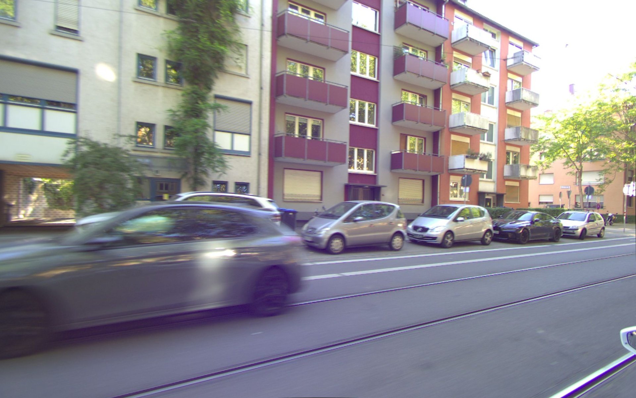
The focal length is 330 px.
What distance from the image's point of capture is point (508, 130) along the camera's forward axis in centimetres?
2527

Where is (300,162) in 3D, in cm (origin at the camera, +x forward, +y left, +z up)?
(1714, 103, 198)

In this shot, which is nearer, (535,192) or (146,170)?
(146,170)

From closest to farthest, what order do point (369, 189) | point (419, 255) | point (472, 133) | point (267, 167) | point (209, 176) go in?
1. point (419, 255)
2. point (209, 176)
3. point (267, 167)
4. point (369, 189)
5. point (472, 133)

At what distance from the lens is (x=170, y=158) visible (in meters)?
13.4

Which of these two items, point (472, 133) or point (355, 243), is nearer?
point (355, 243)

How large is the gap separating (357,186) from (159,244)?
53.5 ft

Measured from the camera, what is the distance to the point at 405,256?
885 centimetres

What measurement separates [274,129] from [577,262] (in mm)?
12936

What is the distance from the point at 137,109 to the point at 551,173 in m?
50.0

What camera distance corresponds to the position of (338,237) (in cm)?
979

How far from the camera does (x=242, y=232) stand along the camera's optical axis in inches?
162

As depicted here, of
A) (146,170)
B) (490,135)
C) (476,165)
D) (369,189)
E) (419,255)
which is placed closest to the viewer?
(419,255)

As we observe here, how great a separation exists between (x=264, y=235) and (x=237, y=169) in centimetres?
1127

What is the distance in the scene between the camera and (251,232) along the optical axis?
13.3 ft

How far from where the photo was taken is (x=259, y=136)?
15.5 metres

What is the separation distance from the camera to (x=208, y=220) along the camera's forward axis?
438 centimetres

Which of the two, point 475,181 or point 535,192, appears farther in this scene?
point 535,192

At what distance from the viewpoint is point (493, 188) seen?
81.0 ft

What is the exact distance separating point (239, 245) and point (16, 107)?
1225 cm

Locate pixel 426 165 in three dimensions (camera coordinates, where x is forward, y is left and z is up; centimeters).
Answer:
(2048, -668, 215)

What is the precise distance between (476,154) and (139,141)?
1996cm

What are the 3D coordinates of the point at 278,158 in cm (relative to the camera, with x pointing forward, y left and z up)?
(1648, 212, 207)
